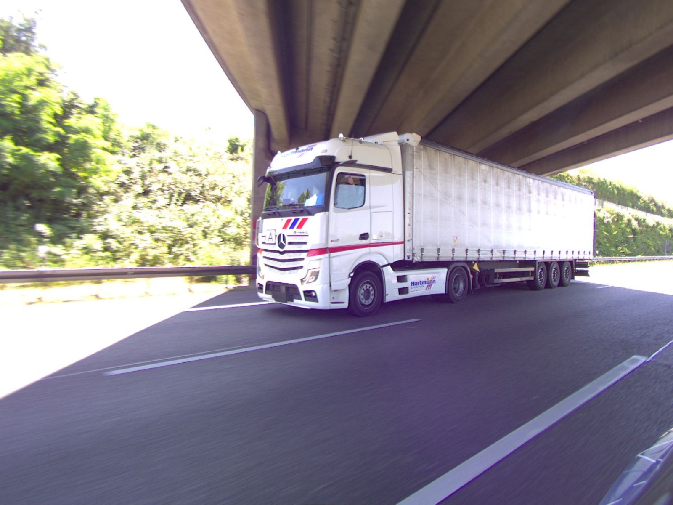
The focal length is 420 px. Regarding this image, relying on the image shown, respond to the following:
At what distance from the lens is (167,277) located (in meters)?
14.7

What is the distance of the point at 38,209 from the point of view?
14814mm

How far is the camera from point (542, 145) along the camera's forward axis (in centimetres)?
1635

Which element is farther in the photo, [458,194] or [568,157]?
[568,157]

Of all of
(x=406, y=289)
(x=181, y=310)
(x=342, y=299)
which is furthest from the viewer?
(x=406, y=289)

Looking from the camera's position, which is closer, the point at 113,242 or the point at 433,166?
the point at 433,166

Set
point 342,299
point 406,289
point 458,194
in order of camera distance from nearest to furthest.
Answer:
point 342,299 → point 406,289 → point 458,194

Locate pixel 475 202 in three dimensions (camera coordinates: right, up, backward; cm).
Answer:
(388, 135, -1192)

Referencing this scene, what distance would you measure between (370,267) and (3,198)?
44.7 ft

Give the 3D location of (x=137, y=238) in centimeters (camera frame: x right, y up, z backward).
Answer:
(-767, 52, -1575)

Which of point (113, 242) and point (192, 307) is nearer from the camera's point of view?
point (192, 307)

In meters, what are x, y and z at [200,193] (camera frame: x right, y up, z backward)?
(-6.88, 2.84, -20.65)

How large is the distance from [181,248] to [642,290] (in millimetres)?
17187

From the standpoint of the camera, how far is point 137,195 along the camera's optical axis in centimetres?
1851

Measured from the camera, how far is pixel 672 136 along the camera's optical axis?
13697 mm

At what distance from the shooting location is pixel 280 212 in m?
9.56

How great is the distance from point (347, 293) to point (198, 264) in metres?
8.49

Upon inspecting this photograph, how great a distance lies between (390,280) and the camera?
978 cm

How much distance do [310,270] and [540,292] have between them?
28.6 feet

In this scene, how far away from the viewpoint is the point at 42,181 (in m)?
14.7

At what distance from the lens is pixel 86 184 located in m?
16.9

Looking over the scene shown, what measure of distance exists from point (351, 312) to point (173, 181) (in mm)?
14466

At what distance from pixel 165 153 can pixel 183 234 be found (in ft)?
21.1
